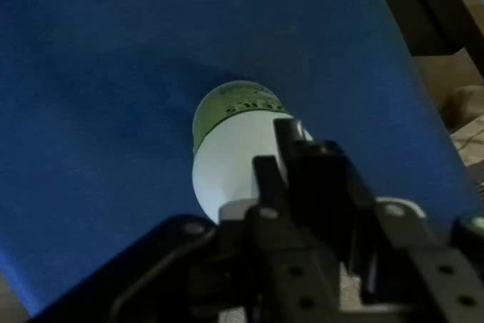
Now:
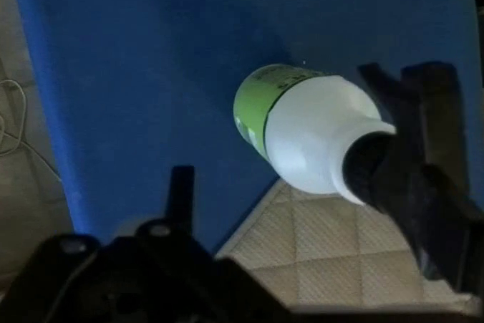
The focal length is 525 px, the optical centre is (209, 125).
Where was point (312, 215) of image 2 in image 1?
hidden
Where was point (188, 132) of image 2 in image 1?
[140, 218]
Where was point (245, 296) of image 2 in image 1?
on the gripper
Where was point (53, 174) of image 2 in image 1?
hidden
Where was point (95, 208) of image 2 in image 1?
out of view
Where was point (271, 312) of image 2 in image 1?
on the gripper
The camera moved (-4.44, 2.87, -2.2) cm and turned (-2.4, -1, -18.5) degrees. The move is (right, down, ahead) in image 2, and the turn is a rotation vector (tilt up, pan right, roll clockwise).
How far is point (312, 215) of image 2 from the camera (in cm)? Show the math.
Same point in image 1: hidden, so can't triangulate
Estimated depth ≈ 42.6 cm
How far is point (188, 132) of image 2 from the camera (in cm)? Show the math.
Same point in image 1: (140, 218)
Lens distortion: small
With the camera's turn undone = (140, 218) rotated by (2.4, 1, 18.5) degrees = (127, 171)
Parallax in x = 127 − 188 = -61 px
Pixels from centre = 127 − 209 = -82 px
Depth = (focal length × move right − pixels from centre × move ahead) ÷ parallax = (525 × (-4.44) − (-82) × (-2.2)) ÷ (-61) = (-2331 − 180.4) ÷ (-61) = -2511.4 ÷ (-61) = 41.2 cm
